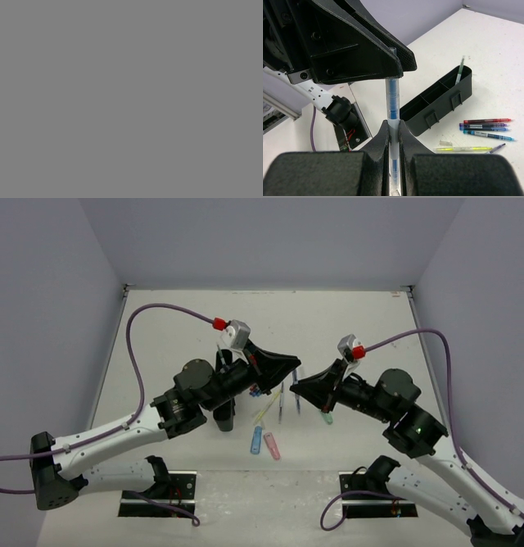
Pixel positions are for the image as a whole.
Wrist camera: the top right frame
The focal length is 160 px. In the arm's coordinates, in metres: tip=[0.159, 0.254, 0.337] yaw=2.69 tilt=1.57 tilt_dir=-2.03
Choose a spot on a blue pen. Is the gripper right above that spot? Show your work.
Blue pen: at (489, 135)
Going straight down, the gripper lands at: (447, 188)
Offset right in the image: about 0.131 m
Offset up in the image: about 0.111 m
Image right, in the arm's axes = (cos(yaw), sin(yaw)) = (cos(2.69), sin(2.69)) = (-0.900, 0.436)
Image up, in the arm's axes = (-sin(yaw), cos(yaw)) = (-0.436, -0.900)
Move = offset right * image right + offset up * image up = 0.131 * (-0.900, 0.436) + 0.111 * (-0.436, -0.900) = (-0.166, -0.043) m
Target = tip + move = (0.159, 0.254) + (-0.166, -0.043) = (-0.007, 0.211) m
Distance to move = sqrt((-0.166)^2 + (-0.043)^2) = 0.171 m
Lined up (within 0.02 m)? 0.171 >= 0.02, so no
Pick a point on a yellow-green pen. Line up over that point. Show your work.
Yellow-green pen: at (465, 149)
Going straight down, the gripper lands at: (447, 188)
Offset right in the image: about 0.063 m
Offset up in the image: about 0.085 m
Image right, in the arm's axes = (cos(yaw), sin(yaw)) = (cos(2.69), sin(2.69)) = (-0.900, 0.436)
Image up, in the arm's axes = (-sin(yaw), cos(yaw)) = (-0.436, -0.900)
Move = offset right * image right + offset up * image up = 0.063 * (-0.900, 0.436) + 0.085 * (-0.436, -0.900) = (-0.094, -0.049) m
Target = tip + move = (0.159, 0.254) + (-0.094, -0.049) = (0.065, 0.205) m
Distance to move = sqrt((-0.094)^2 + (-0.049)^2) = 0.106 m
Lined up to begin with (within 0.02 m)? 0.106 >= 0.02, so no
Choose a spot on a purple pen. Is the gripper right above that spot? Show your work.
Purple pen: at (489, 125)
Going straight down, the gripper lands at: (447, 188)
Offset right in the image: about 0.141 m
Offset up in the image: about 0.138 m
Image right, in the arm's axes = (cos(yaw), sin(yaw)) = (cos(2.69), sin(2.69)) = (-0.900, 0.436)
Image up, in the arm's axes = (-sin(yaw), cos(yaw)) = (-0.436, -0.900)
Move = offset right * image right + offset up * image up = 0.141 * (-0.900, 0.436) + 0.138 * (-0.436, -0.900) = (-0.187, -0.063) m
Target = tip + move = (0.159, 0.254) + (-0.187, -0.063) = (-0.028, 0.191) m
Distance to move = sqrt((-0.187)^2 + (-0.063)^2) = 0.197 m
Lined up (within 0.02 m)? 0.197 >= 0.02, so no
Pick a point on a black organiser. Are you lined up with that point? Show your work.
Black organiser: at (442, 102)
Going straight down, the gripper lands at: (447, 188)
Offset right in the image: about 0.037 m (measured in the arm's xy plane; from this camera angle, the point appears left of the landing spot)
Offset up in the image: about 0.198 m
Image right, in the arm's axes = (cos(yaw), sin(yaw)) = (cos(2.69), sin(2.69)) = (-0.900, 0.436)
Image up, in the arm's axes = (-sin(yaw), cos(yaw)) = (-0.436, -0.900)
Move = offset right * image right + offset up * image up = 0.037 * (-0.900, 0.436) + 0.198 * (-0.436, -0.900) = (-0.120, -0.162) m
Target = tip + move = (0.159, 0.254) + (-0.120, -0.162) = (0.039, 0.092) m
Distance to move = sqrt((-0.120)^2 + (-0.162)^2) = 0.202 m
Lined up (within 0.02 m)? 0.202 >= 0.02, so no
